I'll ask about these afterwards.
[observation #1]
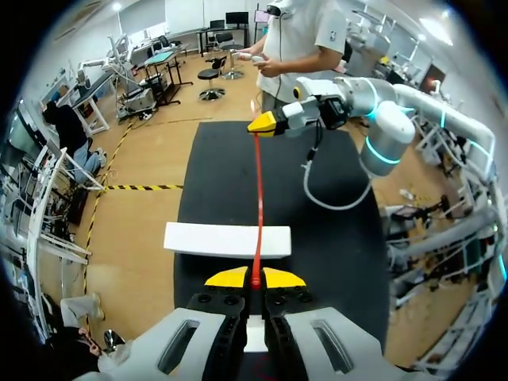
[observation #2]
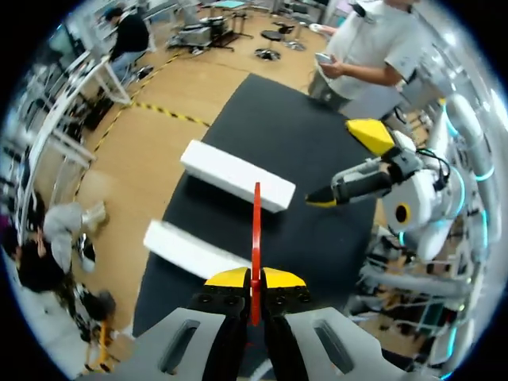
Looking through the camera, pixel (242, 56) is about 1623 millimetres away.
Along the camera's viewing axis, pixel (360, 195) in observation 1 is 531 millimetres out.
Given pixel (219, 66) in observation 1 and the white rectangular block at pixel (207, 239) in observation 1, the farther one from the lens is pixel (219, 66) in observation 1.
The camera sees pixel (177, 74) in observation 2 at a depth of 1427 millimetres.
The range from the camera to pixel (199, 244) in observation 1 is 327 millimetres.
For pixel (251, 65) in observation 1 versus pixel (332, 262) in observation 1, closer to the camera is pixel (332, 262) in observation 1.
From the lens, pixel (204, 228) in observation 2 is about 444 millimetres away.
